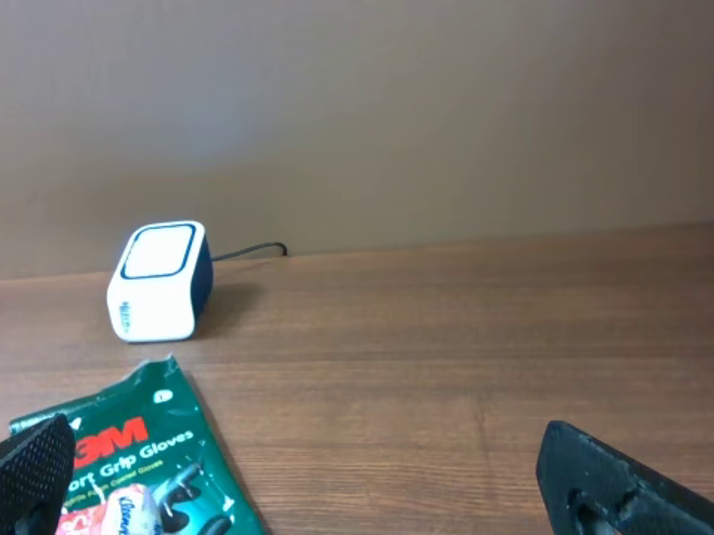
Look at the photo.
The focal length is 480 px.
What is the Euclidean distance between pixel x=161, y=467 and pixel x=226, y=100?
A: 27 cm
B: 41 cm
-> B: 41 cm
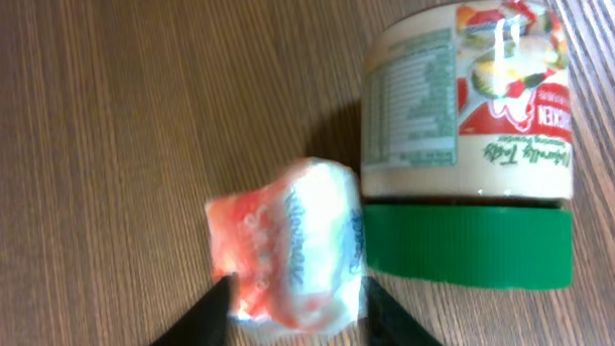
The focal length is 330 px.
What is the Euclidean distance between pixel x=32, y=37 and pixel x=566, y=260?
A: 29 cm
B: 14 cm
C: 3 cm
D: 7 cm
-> A: 29 cm
